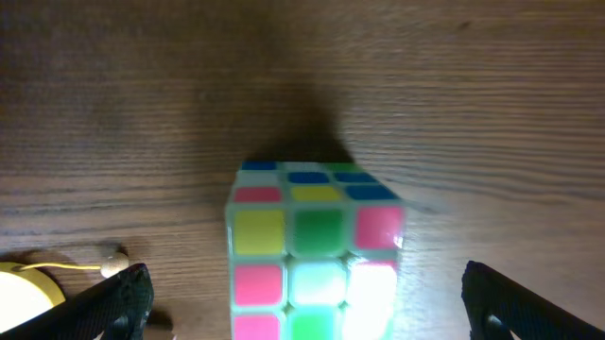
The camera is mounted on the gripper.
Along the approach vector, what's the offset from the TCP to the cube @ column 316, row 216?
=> 0.9 centimeters.
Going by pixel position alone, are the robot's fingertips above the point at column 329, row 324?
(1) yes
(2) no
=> 1
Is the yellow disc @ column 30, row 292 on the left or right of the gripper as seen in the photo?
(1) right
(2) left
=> 2
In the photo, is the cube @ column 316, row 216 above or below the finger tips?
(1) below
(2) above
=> 2
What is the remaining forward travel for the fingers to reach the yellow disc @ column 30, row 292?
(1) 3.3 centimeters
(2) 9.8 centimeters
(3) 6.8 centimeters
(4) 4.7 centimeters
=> 1
